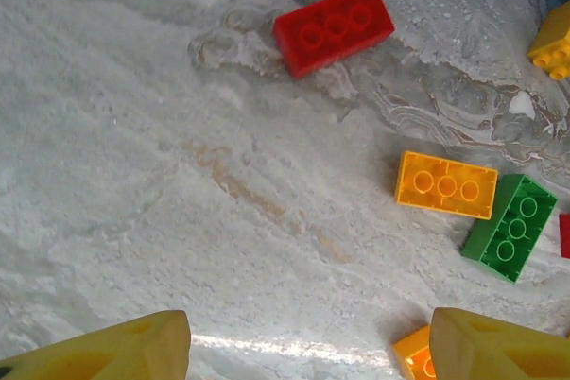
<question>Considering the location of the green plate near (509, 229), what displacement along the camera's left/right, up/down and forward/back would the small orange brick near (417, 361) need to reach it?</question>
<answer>Right: 2.4 inches, up: 3.1 inches and forward: 0.4 inches</answer>
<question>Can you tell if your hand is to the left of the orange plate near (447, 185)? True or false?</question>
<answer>True</answer>
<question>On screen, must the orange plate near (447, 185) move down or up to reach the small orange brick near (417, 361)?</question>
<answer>Down</answer>
